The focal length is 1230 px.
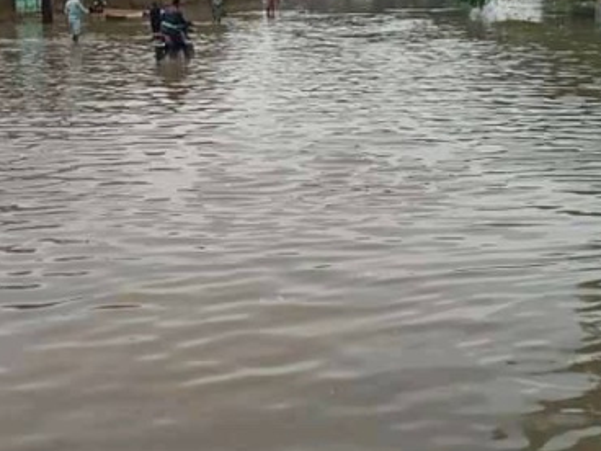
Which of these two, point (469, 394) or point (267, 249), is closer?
point (469, 394)

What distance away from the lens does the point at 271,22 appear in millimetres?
44591

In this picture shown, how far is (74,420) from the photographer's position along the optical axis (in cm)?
528

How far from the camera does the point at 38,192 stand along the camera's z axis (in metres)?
10.5

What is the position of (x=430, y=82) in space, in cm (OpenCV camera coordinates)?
(216, -239, 2073)

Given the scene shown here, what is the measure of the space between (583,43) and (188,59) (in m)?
11.3

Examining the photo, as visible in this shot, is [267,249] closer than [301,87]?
Yes

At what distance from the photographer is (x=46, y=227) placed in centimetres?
906

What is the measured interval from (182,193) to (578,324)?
4489 mm

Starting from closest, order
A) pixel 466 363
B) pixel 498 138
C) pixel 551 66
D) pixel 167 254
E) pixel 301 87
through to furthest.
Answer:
1. pixel 466 363
2. pixel 167 254
3. pixel 498 138
4. pixel 301 87
5. pixel 551 66

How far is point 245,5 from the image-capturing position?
208 feet

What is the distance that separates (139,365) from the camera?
19.7ft

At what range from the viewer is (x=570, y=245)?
8590 millimetres

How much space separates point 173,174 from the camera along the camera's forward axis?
11.4 metres

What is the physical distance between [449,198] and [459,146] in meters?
3.11

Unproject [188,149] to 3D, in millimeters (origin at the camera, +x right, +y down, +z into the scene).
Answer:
(-1180, -801, 12925)

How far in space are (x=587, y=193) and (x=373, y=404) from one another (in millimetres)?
5523

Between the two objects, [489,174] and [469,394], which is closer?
[469,394]

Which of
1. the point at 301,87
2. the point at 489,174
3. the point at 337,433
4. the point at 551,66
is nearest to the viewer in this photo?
the point at 337,433

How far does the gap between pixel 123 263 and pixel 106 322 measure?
1.31 m

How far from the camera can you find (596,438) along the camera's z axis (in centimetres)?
519

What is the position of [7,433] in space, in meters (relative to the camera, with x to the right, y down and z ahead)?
(-1.23, 0.87, 5.12)

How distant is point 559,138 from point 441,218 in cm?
494
